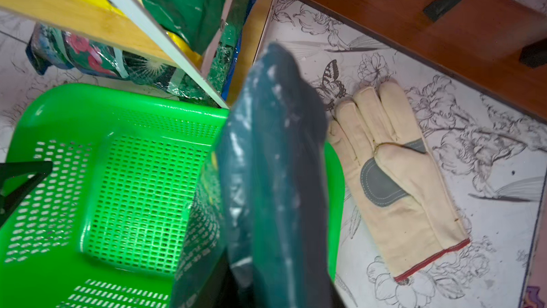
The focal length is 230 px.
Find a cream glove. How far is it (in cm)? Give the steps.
Location: (393, 177)
Edge pixels: (353, 197), (434, 161)
Apparent size = √((434 − 353)² + (197 − 161)²) = 89 px
Real size ≈ 12.8 cm
Distance from the camera = focal length × real size / apparent size = 230 × 12.8 / 89 = 33.1 cm
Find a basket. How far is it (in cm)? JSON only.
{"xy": [76, 267], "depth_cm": 32.0}
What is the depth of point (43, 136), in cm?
27.1
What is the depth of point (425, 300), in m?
0.332
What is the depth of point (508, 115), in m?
0.362
